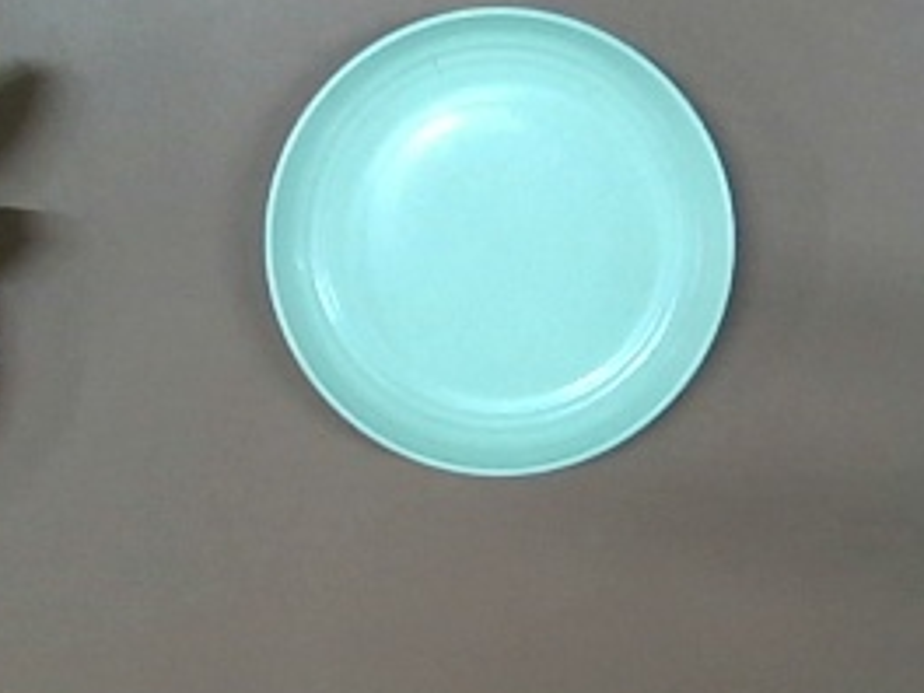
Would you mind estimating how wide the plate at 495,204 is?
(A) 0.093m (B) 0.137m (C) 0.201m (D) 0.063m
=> C
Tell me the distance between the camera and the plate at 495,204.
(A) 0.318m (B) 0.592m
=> B
